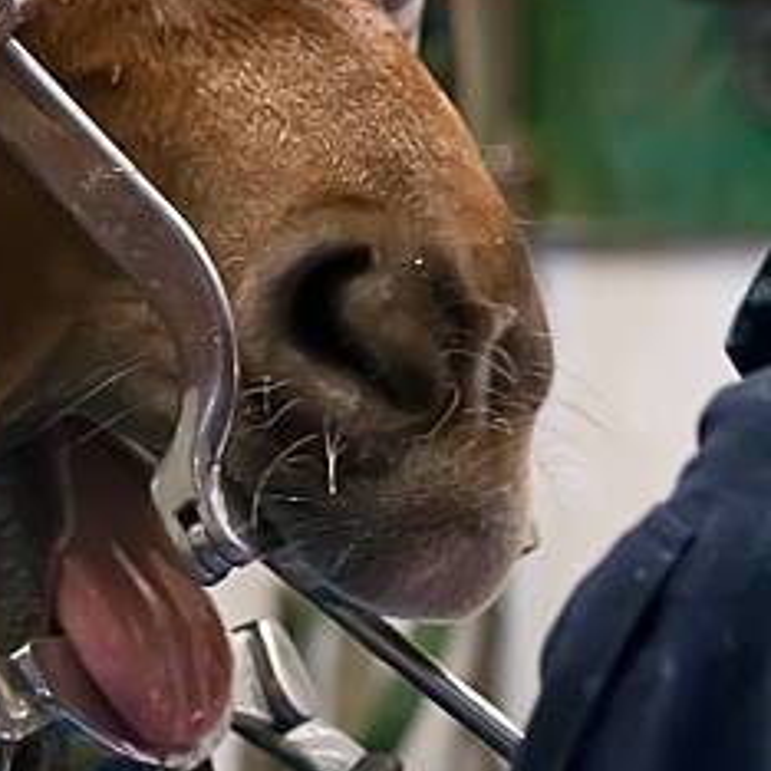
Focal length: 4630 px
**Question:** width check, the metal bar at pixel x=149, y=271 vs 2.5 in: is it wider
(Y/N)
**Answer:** N

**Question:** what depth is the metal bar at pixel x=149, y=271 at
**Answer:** 1.628 m.

